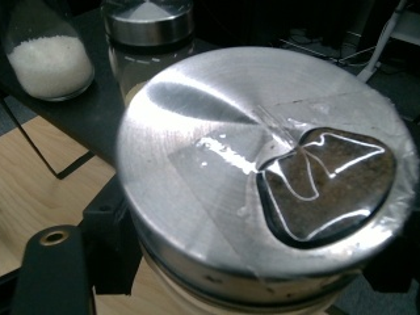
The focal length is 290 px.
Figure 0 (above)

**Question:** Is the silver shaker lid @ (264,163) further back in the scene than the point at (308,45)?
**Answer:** nope

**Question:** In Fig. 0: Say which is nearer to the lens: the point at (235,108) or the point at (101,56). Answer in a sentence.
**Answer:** That would be the point at (235,108).

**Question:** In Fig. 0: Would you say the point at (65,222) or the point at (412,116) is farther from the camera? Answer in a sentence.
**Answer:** My answer is the point at (412,116).

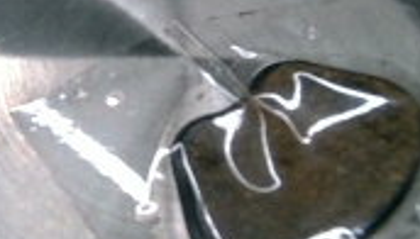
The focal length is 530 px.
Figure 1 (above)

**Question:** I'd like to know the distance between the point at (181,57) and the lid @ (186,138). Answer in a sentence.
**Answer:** That's roughly 0.5 inches.

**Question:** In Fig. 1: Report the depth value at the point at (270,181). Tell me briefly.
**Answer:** Roughly 2.5 inches from the viewpoint.

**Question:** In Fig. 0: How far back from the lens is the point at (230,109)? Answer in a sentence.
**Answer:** I'd say 2.9 inches.

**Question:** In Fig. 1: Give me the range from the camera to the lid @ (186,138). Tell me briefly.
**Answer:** Estimated at 2.5 inches.

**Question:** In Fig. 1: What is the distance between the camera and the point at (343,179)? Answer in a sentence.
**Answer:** Its depth is about 2.6 inches.

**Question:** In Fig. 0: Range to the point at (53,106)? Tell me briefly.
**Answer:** 10.6 inches, roughly.

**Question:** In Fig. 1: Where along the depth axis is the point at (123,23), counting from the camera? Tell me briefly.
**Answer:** Somewhere near 2.8 inches.

